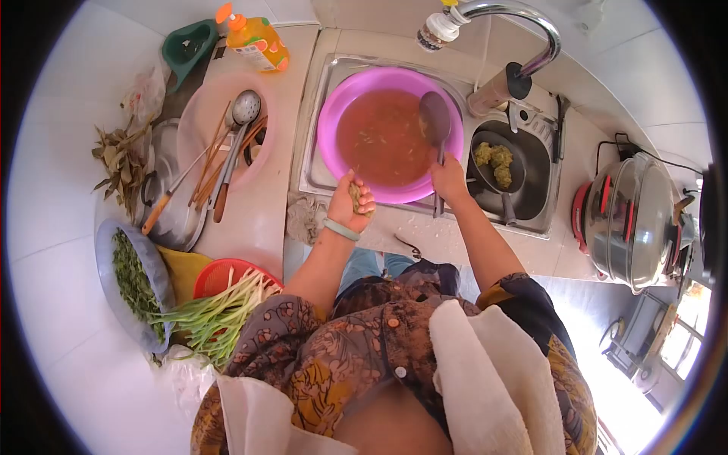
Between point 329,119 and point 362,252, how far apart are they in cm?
52.9

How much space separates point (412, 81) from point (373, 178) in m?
0.282

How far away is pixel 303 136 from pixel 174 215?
44.8cm

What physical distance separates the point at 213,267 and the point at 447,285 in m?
0.578

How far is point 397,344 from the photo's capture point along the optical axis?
0.684 feet

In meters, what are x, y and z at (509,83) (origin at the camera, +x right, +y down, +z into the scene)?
(0.256, -0.239, 0.289)

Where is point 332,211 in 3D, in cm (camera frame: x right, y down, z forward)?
(-5.3, -1.9, 41.7)

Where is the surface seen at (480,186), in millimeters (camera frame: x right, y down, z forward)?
(354, -106, 627)

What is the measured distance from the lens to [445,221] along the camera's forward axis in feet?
1.789

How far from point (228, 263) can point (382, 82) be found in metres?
0.633

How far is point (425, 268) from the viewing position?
0.503 m

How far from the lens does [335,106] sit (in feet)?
1.689

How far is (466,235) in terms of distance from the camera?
1.265ft

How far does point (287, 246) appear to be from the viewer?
0.568 metres

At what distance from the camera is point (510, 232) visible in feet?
1.735

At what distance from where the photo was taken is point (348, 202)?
420 mm

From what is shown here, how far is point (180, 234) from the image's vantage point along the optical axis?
0.546 m
